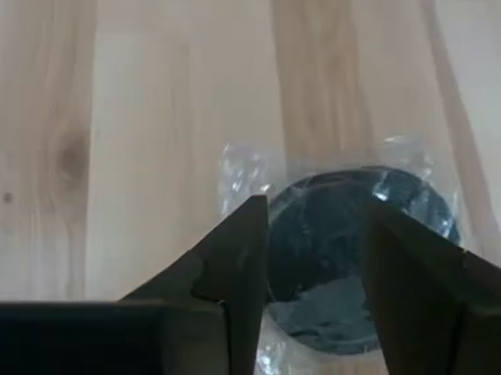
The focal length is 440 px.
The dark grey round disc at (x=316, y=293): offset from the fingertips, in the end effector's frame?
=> Right 0.5 centimeters, down 6.2 centimeters, forward 4.5 centimeters.
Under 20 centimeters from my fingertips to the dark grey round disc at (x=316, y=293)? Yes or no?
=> Yes.
